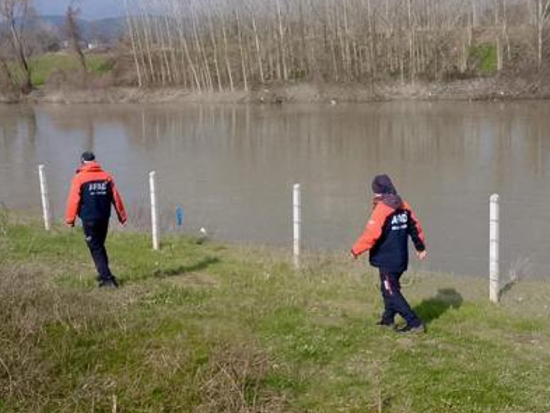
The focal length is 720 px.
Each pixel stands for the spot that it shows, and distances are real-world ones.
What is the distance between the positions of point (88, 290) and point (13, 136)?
32111mm

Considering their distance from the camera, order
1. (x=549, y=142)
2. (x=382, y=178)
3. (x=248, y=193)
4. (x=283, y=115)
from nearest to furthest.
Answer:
(x=382, y=178) → (x=248, y=193) → (x=549, y=142) → (x=283, y=115)

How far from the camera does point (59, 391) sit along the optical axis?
5701 mm

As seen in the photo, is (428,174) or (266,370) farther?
(428,174)

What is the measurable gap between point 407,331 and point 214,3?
60464mm

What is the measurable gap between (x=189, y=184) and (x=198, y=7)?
157 ft

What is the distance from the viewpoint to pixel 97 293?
885cm

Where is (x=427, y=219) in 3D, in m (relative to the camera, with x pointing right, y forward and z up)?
(3.15, 14.78, -0.26)

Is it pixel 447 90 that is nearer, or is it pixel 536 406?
pixel 536 406

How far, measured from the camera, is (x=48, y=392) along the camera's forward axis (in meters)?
5.62

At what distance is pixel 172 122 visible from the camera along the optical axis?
4333 cm

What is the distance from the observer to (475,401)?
5.58 metres

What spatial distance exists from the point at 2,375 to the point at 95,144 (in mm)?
28119

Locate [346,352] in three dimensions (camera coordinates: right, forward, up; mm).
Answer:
(683, 6805, -1389)

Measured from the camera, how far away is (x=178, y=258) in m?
11.5

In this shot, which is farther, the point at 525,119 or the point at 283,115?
the point at 283,115

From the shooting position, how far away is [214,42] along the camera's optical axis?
64.0 metres

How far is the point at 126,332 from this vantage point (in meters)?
7.18

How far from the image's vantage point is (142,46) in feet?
226

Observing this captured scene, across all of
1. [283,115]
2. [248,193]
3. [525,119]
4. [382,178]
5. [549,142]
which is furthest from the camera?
[283,115]

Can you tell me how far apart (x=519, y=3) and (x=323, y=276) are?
48839mm

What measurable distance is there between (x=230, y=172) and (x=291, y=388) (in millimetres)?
17179

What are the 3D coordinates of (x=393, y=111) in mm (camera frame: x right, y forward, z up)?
(7166, 43403, 5704)
